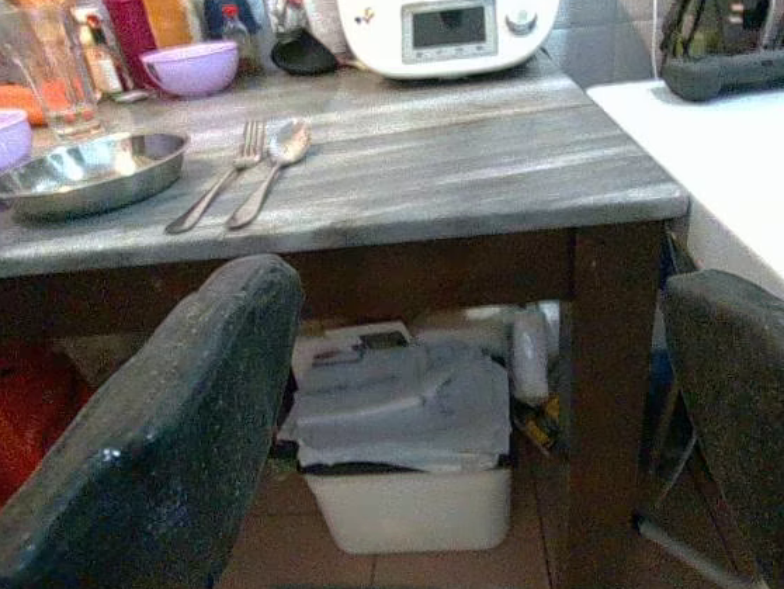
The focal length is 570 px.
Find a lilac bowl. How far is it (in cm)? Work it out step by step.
Location: (194, 70)
Endpoints: (150, 76), (236, 64)
Size in pixels = sqrt((236 - 150)**2 + (76 - 64)**2) = 87 px
Real size ~ 12.3 cm
Depth = focal length * real size / size in pixels = 570 * 12.3 / 87 = 80.6 cm
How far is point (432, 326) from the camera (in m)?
0.996
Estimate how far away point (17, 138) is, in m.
0.490
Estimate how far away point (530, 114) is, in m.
0.561
